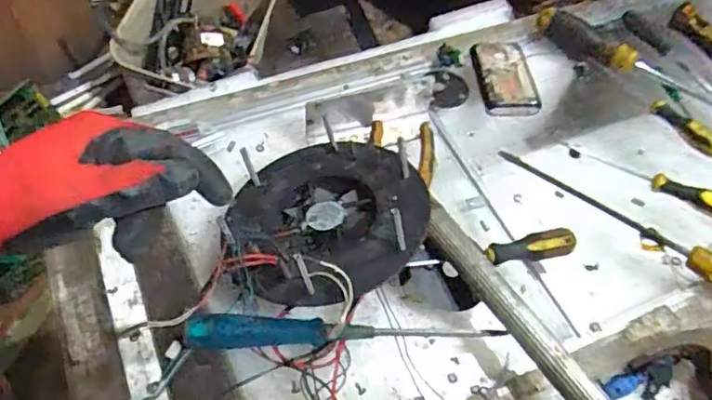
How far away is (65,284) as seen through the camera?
1.556 ft

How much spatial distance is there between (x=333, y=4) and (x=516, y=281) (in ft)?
2.79

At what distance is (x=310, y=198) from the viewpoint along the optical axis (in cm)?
50.8

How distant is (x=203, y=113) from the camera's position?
58.8cm

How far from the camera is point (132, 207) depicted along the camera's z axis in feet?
1.10

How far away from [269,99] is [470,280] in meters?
0.29

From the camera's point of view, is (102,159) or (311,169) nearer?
(102,159)

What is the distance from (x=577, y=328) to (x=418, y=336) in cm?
13.9

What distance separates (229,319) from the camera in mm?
442

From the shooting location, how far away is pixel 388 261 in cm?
43.4

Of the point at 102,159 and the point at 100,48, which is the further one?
the point at 100,48

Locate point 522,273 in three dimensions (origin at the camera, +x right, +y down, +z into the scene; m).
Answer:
(0.145, 0.064, 0.506)

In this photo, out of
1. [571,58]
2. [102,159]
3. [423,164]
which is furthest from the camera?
[571,58]

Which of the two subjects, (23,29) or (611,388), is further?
(23,29)

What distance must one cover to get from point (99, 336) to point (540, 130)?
522 mm

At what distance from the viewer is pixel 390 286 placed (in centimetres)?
49.3

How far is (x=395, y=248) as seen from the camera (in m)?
0.44

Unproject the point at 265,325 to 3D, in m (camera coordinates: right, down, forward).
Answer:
(-0.070, 0.096, 0.445)

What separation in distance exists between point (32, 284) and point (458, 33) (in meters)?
0.67

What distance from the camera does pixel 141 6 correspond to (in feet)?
3.05

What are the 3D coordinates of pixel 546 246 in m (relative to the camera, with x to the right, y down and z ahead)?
(0.163, 0.040, 0.498)

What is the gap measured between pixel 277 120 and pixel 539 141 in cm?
31.7

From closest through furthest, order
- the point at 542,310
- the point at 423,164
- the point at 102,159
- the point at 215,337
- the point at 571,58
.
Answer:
1. the point at 102,159
2. the point at 215,337
3. the point at 542,310
4. the point at 423,164
5. the point at 571,58
